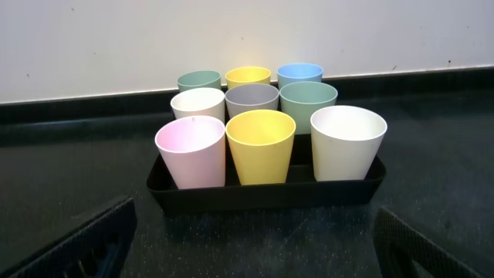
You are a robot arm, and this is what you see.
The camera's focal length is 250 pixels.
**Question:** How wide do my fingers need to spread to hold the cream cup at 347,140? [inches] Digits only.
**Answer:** 2.8

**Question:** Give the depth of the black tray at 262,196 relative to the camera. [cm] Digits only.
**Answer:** 28.1

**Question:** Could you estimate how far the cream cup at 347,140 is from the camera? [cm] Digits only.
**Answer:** 25.6

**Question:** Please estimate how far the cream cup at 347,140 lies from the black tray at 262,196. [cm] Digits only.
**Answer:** 10.9

